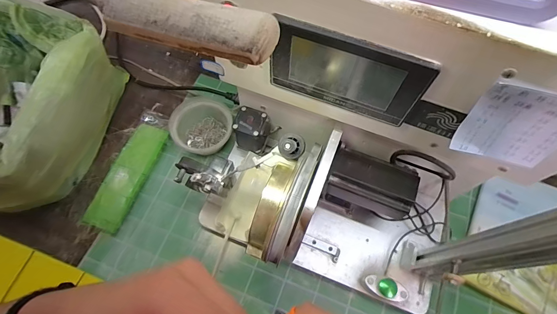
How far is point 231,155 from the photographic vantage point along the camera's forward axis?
522 mm

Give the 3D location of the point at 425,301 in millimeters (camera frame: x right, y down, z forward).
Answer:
(203, 198, 433)

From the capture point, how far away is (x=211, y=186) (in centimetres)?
36.7

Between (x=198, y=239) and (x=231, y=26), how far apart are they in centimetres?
39.7

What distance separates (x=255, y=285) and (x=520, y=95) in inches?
15.21

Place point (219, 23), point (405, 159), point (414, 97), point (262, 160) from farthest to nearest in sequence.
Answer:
point (405, 159) → point (262, 160) → point (414, 97) → point (219, 23)

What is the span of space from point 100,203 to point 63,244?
0.075m

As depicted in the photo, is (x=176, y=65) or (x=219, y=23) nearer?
(x=219, y=23)

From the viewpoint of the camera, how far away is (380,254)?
45.6 centimetres

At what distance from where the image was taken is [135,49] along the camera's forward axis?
0.639m

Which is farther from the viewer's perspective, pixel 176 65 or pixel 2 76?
pixel 176 65

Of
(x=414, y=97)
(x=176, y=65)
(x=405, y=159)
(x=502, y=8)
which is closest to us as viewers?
(x=502, y=8)

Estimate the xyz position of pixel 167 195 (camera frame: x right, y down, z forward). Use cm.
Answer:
(-18.0, 6.2, 51.0)

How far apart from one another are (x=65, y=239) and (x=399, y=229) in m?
0.501

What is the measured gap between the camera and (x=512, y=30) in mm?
202

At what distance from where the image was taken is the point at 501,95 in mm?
235

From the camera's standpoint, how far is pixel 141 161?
1.693ft

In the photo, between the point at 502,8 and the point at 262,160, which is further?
the point at 262,160

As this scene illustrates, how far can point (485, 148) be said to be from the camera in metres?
0.273

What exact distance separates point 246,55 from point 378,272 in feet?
1.315

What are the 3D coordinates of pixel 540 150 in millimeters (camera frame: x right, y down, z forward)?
(216, -5, 259)

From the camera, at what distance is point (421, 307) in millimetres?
430

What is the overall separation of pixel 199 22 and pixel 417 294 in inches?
17.65
